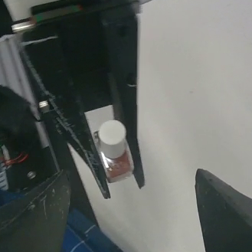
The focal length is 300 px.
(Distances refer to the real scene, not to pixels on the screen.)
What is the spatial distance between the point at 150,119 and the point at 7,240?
0.527 metres

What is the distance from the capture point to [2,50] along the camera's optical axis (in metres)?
0.757

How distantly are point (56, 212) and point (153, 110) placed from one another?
0.494 metres

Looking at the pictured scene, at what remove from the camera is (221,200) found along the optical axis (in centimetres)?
10.1

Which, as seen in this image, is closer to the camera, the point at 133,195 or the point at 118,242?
the point at 118,242

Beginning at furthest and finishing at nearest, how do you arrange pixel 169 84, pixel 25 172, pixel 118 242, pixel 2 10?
pixel 169 84 → pixel 25 172 → pixel 118 242 → pixel 2 10

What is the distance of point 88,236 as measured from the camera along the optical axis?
1.517ft

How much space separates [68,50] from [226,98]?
0.459 meters

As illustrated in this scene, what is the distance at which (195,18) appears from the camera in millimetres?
705

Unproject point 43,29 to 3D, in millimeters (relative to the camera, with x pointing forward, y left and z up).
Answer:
(173, 47, 54)

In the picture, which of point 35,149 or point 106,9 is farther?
point 35,149

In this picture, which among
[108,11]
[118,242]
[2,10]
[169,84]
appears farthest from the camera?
[169,84]

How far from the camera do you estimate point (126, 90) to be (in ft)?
0.663

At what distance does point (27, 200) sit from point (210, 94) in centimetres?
54.6

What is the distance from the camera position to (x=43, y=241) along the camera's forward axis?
106mm

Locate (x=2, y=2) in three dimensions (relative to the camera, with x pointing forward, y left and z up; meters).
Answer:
(0.244, 0.098, 0.097)

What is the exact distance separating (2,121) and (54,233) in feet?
1.365

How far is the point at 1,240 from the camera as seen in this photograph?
0.242 ft

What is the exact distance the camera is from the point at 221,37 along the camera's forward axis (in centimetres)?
66.5

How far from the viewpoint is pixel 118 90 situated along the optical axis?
0.658ft

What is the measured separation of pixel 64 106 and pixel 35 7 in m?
0.060

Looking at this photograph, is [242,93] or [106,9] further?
[242,93]

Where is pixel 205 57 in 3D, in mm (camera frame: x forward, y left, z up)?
(645, -172, 146)
